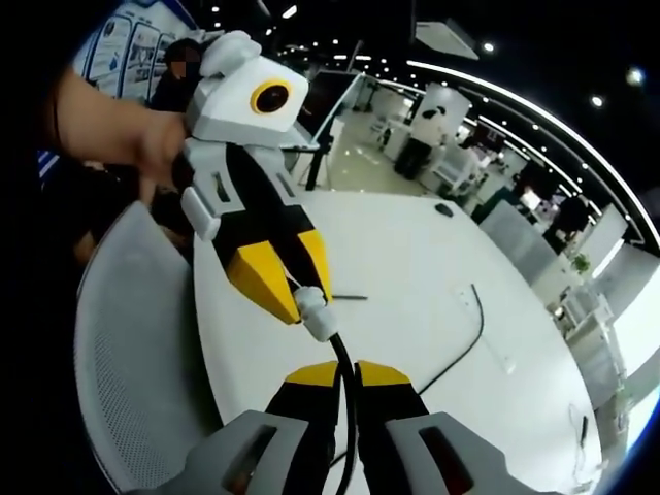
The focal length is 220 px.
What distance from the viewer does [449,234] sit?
773 millimetres

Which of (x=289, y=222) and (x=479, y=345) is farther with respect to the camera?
(x=479, y=345)

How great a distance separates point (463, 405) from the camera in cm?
30.5

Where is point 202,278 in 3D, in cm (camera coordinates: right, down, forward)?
(-25.0, 4.0, 34.1)

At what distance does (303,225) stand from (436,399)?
38.5cm

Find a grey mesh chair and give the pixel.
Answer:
(124,370)

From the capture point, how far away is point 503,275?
72.0cm

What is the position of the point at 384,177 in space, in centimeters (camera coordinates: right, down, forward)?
(69.2, -123.5, 320.4)

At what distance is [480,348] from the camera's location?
0.421m

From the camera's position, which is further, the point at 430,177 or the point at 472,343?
the point at 430,177

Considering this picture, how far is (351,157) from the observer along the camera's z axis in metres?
3.429

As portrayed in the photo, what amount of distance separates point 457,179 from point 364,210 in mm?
2581

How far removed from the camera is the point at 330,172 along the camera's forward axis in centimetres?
275.6

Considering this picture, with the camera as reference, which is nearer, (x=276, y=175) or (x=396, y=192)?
(x=276, y=175)

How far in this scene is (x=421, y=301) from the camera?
0.473 meters

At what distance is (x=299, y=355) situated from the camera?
0.310 m

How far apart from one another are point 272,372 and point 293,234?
0.244 meters

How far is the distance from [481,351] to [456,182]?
109.66 inches
